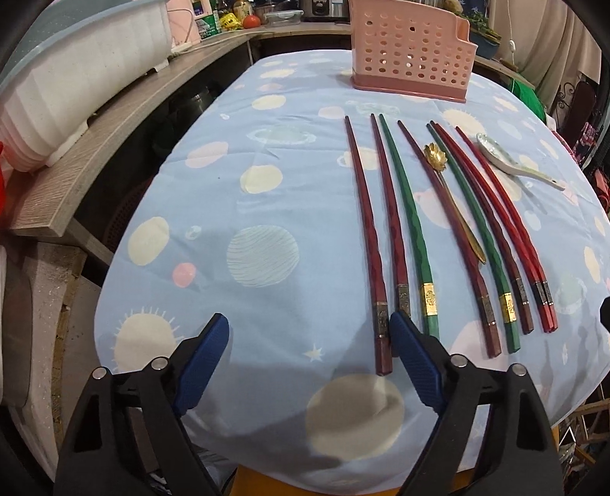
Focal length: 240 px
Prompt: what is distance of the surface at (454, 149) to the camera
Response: about 19.2 cm

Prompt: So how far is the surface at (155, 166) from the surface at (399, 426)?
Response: about 73.1 cm

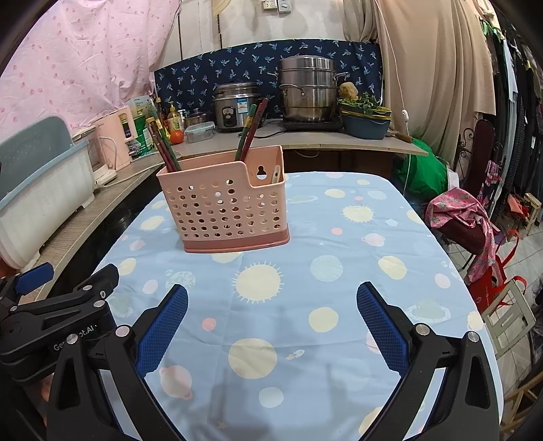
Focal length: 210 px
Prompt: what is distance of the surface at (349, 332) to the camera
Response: about 20.8 cm

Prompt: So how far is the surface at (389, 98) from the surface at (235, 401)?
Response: about 138.7 cm

